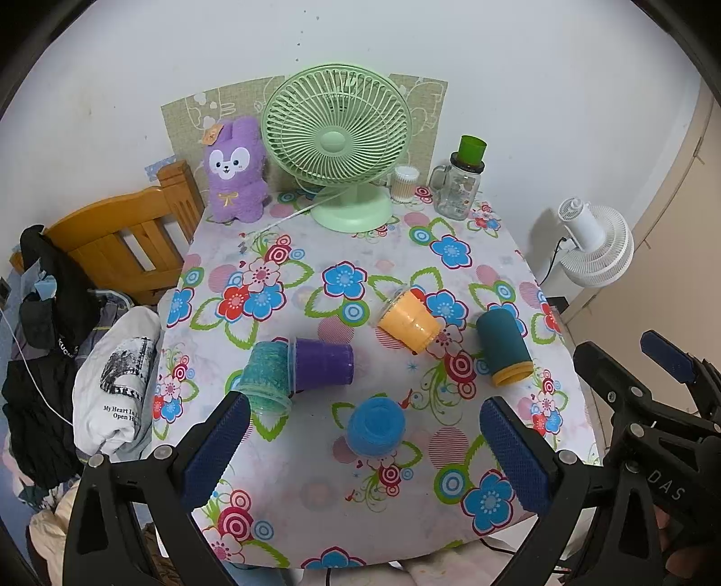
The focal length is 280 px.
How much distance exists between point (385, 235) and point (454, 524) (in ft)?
1.655

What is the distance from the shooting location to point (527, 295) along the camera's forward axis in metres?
0.469

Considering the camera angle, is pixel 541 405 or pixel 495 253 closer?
pixel 541 405

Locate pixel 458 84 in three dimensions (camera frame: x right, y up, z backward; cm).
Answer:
(20.3, 48.6, -41.0)

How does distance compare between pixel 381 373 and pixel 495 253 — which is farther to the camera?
pixel 495 253

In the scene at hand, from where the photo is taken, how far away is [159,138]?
392 millimetres

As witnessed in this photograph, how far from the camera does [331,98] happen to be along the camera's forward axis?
0.886 ft

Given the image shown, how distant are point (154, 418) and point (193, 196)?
1.580 feet

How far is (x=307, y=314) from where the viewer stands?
425 mm

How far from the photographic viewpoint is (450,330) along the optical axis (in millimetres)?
422

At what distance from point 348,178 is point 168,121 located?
0.436 metres

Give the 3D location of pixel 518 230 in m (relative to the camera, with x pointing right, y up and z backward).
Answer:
(0.534, 0.285, -0.813)

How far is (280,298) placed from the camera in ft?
1.441

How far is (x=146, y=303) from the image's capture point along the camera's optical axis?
0.760 meters

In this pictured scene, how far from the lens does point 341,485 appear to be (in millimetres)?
297

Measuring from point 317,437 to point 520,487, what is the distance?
11.85 inches
